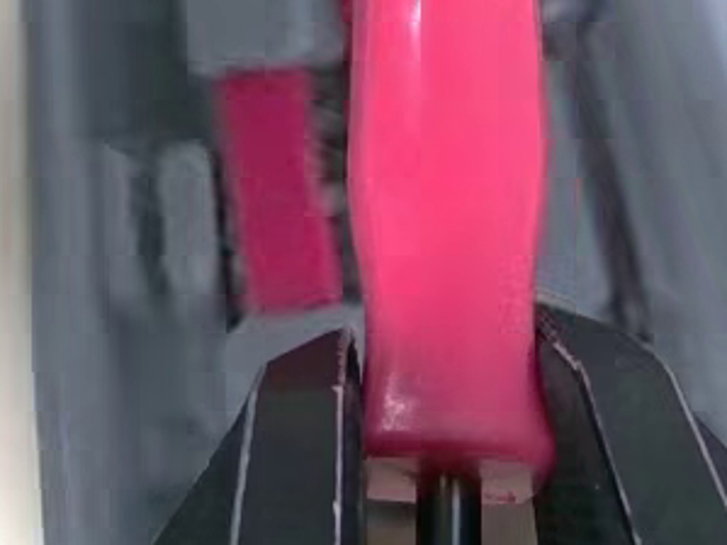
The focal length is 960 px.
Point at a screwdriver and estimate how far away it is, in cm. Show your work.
Pixel: (448, 118)
Opposite edges: (366, 328), (534, 325)
Size in pixels = sqrt((534 - 366)**2 + (328 - 325)**2) = 168 px
Actual size ~ 1.6 cm
Distance = focal length * actual size / size in pixels = 960 * 1.6 / 168 = 9.1 cm
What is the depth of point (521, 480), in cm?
8.4
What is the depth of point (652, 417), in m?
0.07
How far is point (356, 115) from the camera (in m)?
0.10
